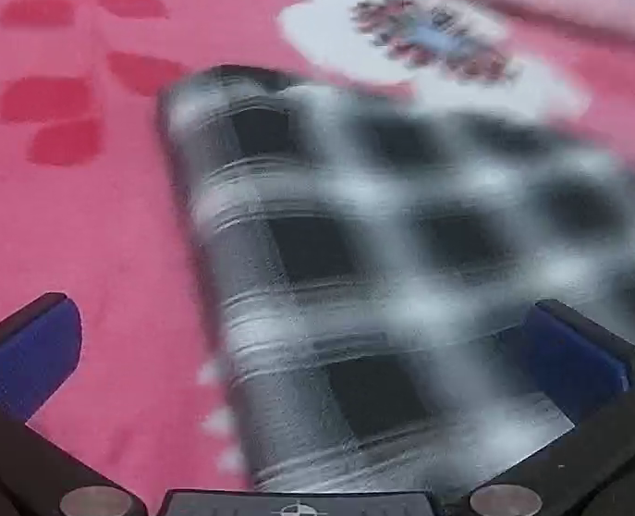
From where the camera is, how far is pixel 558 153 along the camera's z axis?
0.996 feet

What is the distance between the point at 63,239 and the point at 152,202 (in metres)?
0.041

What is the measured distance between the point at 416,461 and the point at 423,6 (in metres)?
0.417

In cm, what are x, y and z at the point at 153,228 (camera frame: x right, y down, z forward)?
(-5.9, -1.0, 24.7)

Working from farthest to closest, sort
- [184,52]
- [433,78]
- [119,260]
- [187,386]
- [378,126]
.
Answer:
[433,78]
[184,52]
[378,126]
[119,260]
[187,386]

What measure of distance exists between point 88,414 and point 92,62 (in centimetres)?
20.0

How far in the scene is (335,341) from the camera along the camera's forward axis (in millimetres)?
210

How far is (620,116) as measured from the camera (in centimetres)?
47.6

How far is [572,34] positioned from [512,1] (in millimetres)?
75

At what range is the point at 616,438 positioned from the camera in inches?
2.80

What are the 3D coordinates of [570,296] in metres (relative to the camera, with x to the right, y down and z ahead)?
(0.093, 0.017, 0.244)

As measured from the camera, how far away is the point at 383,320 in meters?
0.219

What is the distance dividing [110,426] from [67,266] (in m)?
0.064

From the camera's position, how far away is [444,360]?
0.214 meters

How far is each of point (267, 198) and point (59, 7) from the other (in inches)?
8.05

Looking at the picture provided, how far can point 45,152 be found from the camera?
10.17 inches

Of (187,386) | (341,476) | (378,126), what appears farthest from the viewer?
(378,126)

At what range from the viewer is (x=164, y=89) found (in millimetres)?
303

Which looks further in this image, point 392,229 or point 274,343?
point 392,229

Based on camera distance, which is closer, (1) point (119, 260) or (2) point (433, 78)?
(1) point (119, 260)

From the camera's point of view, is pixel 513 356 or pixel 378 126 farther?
pixel 378 126

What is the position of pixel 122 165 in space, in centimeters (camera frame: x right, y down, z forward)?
(-7.8, -3.6, 26.8)

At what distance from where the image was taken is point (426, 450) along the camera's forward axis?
186 mm
